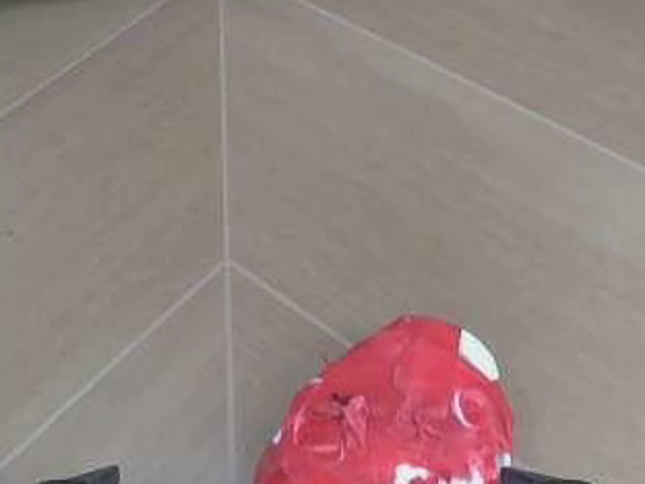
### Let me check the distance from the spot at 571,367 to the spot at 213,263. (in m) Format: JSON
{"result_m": 0.14}

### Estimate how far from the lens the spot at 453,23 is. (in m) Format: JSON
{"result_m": 0.40}

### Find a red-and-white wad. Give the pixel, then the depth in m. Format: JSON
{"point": [385, 456], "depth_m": 0.22}

